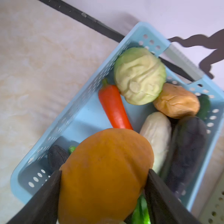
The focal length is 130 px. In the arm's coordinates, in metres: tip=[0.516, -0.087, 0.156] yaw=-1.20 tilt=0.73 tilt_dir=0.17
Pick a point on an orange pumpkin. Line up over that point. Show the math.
Orange pumpkin: pixel (107, 151)
Going straight down, the gripper lands at: (101, 178)
Gap right in the picture ≈ 0.000 m
Gap up in the picture ≈ 0.019 m
Picture right, in the arm's axes = (cos(yaw), sin(yaw)) = (cos(-1.20), sin(-1.20)) = (0.362, -0.932)
Picture up, in the arm's axes = (-sin(yaw), cos(yaw)) = (0.932, 0.362)
Move = gap right × picture right + gap up × picture up = 0.000 × (0.362, -0.932) + 0.019 × (0.932, 0.362) = (0.018, 0.007) m
Goal = tip + move = (0.516, -0.087) + (0.018, 0.007) = (0.534, -0.080) m
Distance to move = √(0.018² + 0.007²) = 0.019 m
Lined up before moving (within 0.02 m)? 0.019 < 0.02, so yes
